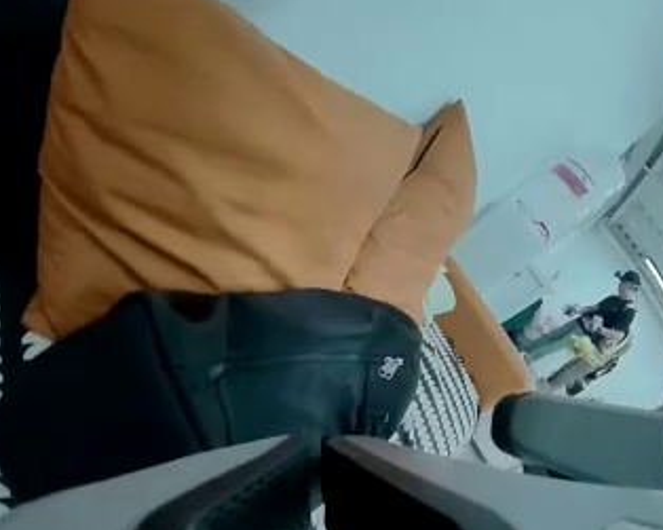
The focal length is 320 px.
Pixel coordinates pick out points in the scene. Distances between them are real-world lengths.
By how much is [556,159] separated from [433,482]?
162.1cm

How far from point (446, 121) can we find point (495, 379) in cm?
75.2

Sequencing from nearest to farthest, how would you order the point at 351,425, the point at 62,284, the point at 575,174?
the point at 62,284 < the point at 351,425 < the point at 575,174

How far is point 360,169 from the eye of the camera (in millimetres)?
415

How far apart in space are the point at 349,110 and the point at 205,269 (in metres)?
0.246

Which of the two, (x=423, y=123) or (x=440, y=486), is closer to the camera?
(x=440, y=486)

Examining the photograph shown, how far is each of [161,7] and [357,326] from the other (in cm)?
36.1

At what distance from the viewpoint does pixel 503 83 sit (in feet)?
2.340

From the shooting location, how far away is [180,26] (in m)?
0.197

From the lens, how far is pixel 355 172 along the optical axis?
40.9 centimetres

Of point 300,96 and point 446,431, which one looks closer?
point 300,96

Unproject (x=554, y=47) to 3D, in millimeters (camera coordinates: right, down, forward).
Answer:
(594, -586, 668)

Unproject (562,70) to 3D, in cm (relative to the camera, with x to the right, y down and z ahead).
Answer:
(69.4, -59.1, 76.6)

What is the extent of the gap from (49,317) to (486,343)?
103.7cm

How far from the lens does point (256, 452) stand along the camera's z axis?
91 millimetres

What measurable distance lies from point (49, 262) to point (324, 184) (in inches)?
11.69

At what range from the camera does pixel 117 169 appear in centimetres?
22.4

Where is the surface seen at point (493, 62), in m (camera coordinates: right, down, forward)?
(0.374, -0.473, 0.634)

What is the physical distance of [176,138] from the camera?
236 mm

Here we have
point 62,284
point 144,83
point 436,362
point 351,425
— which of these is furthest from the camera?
point 436,362

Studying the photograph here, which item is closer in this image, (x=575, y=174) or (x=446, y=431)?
(x=446, y=431)

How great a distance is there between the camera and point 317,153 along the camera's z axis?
13.16 inches

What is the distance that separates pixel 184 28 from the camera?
0.199 metres
